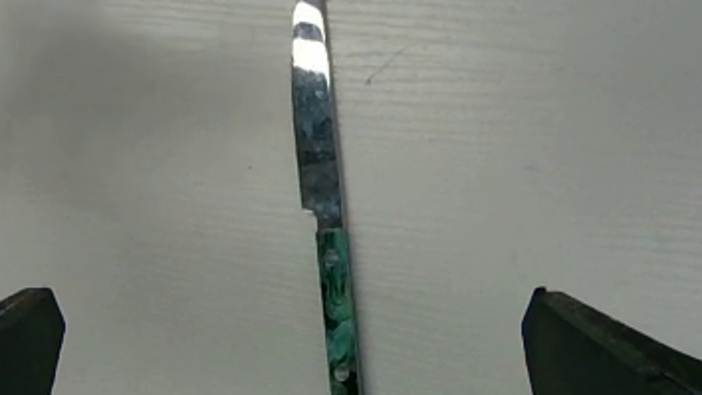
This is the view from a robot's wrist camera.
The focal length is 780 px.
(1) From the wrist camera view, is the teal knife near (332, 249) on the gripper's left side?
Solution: No
